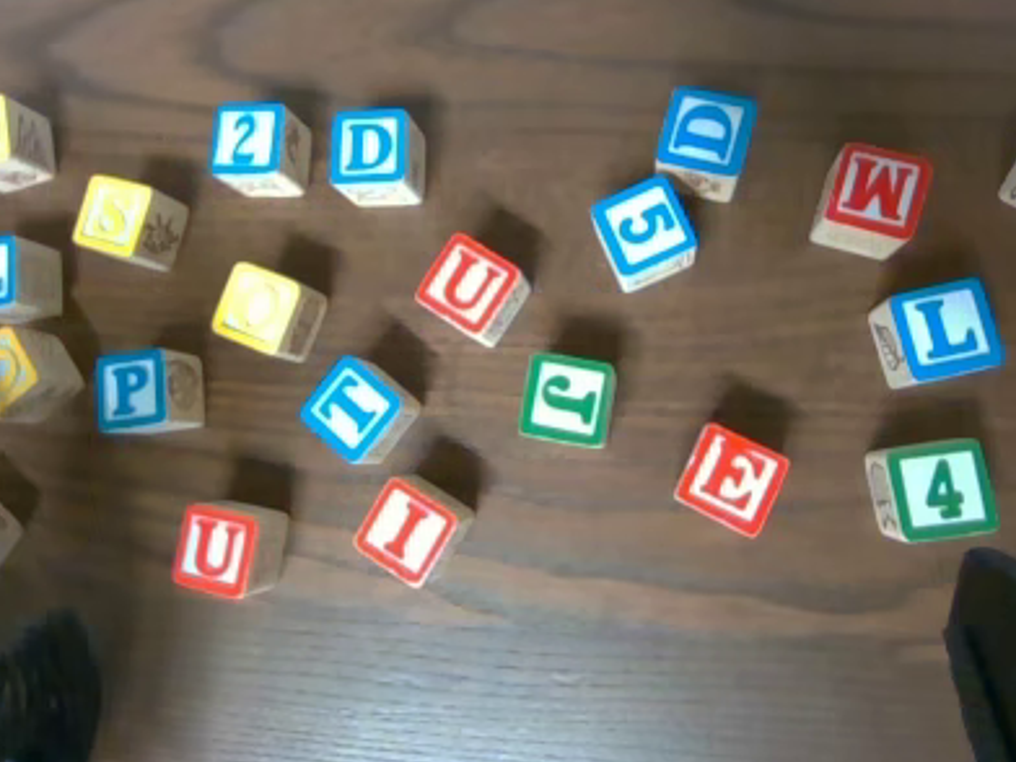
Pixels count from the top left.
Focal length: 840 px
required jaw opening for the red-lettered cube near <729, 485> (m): 0.03
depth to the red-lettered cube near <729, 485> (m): 0.29
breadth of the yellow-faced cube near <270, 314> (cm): 4
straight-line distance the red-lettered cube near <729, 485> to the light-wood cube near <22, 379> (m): 0.28
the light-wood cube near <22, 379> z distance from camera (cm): 34
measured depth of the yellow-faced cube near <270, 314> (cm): 33
